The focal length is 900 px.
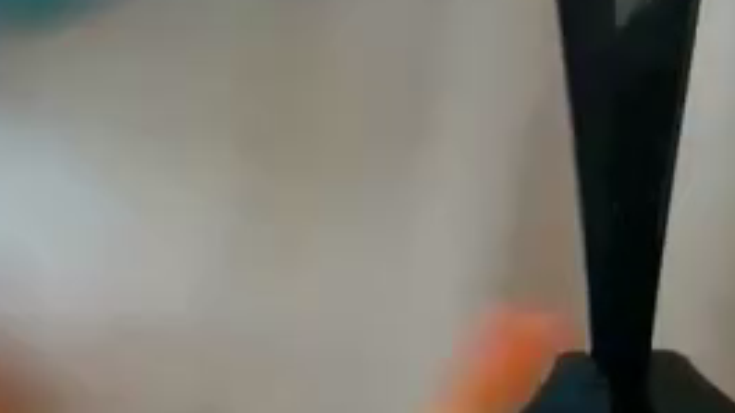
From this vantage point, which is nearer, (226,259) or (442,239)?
(442,239)

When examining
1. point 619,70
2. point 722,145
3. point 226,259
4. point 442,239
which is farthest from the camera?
point 226,259

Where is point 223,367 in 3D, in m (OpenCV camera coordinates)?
(-0.040, 0.047, 0.273)

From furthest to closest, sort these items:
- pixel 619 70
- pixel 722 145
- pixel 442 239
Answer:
pixel 442 239, pixel 722 145, pixel 619 70

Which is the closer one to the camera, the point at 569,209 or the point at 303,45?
the point at 569,209

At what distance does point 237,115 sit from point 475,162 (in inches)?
3.01

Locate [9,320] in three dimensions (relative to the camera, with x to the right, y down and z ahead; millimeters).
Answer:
(-108, 36, 304)

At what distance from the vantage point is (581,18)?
0.088 metres

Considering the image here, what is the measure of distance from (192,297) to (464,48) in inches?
4.29

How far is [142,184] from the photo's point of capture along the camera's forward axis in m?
0.292

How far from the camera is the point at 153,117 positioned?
29.4cm

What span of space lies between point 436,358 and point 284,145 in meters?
0.078

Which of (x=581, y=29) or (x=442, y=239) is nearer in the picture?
(x=581, y=29)

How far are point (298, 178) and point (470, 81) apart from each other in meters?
0.058

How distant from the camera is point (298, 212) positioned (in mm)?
271

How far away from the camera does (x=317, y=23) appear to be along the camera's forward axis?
27.7 cm

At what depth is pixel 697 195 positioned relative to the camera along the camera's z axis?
0.227 m

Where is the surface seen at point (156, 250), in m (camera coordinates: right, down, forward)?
(-0.061, 0.014, 0.287)

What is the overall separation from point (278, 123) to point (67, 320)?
90 mm

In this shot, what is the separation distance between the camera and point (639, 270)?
0.286 ft

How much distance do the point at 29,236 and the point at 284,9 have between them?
108 millimetres

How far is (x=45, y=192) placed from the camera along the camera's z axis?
12.03 inches

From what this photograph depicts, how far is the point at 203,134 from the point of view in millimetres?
287
